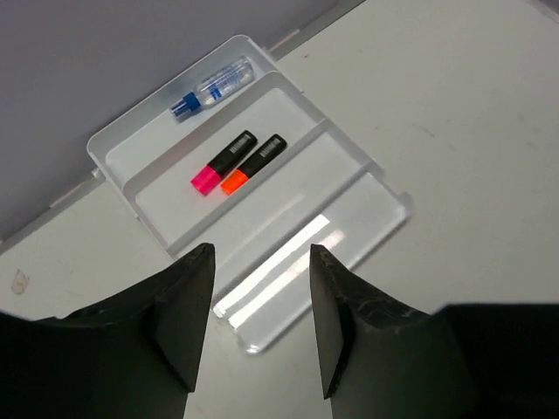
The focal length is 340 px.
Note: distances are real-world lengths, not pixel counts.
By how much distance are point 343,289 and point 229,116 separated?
1.378 feet

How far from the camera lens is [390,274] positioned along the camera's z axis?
1.361ft

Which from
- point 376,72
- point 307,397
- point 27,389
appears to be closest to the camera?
point 27,389

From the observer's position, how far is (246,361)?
1.301ft

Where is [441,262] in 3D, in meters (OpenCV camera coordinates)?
(0.205, 0.060, 0.415)

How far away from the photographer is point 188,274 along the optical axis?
0.343 feet

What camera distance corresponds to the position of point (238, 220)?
44.3cm

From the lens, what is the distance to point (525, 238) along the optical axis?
1.365ft

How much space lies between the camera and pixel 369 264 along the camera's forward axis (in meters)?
0.420

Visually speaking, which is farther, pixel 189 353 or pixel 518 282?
pixel 518 282

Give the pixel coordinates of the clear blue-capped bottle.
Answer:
[214,86]

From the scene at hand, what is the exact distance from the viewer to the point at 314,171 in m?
0.455

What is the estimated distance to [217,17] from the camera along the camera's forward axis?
0.431 meters

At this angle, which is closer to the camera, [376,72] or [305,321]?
[305,321]

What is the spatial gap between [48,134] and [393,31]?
498 mm

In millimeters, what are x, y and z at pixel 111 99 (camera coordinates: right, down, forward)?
(-202, -141, 426)

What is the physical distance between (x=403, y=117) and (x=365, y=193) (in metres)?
0.128

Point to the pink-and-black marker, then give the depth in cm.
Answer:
(224,162), 45.2 cm

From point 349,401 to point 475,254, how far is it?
40.9 centimetres
